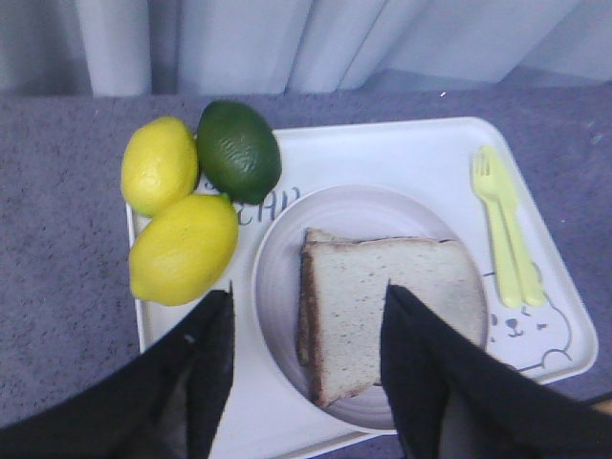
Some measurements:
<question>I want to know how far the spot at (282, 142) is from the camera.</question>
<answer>approx. 43.8 centimetres</answer>
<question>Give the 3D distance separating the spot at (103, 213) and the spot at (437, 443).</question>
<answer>approx. 34.0 centimetres</answer>
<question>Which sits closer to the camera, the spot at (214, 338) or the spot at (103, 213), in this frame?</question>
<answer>the spot at (214, 338)</answer>
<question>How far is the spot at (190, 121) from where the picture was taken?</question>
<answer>approx. 42.3 centimetres</answer>
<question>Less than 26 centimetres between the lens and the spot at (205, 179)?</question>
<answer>no</answer>
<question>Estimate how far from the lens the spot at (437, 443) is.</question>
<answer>approx. 8.3 centimetres</answer>
